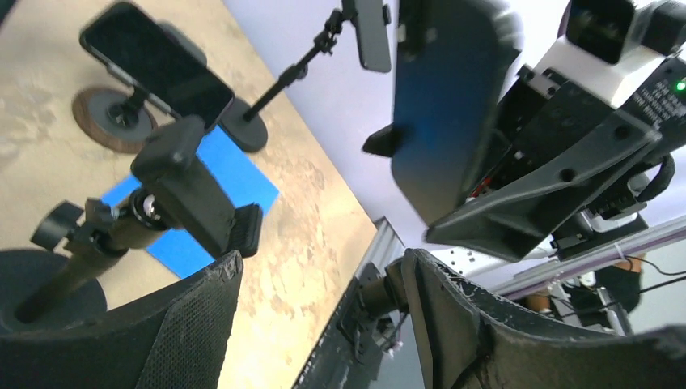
Which half of the picture would contain the phone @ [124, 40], left or right, after a flip that keeps the left and right edges where they are? -> left
Is the strip of image to the left of the phone wider than the strip to its right? -> no
